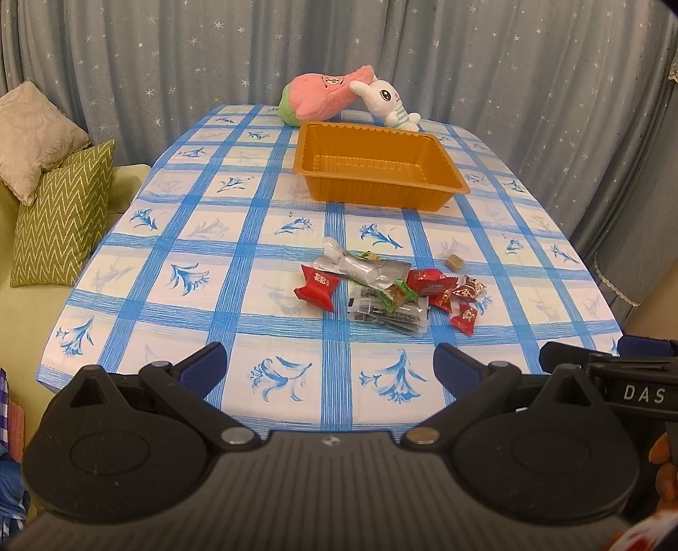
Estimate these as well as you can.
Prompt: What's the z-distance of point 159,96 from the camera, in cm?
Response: 80.7

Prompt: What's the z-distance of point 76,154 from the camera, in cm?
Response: 76.7

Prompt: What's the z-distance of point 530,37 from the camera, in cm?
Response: 64.4

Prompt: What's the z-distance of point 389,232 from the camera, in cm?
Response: 44.6

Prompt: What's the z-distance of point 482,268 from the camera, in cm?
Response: 40.9

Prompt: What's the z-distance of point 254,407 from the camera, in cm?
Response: 25.1

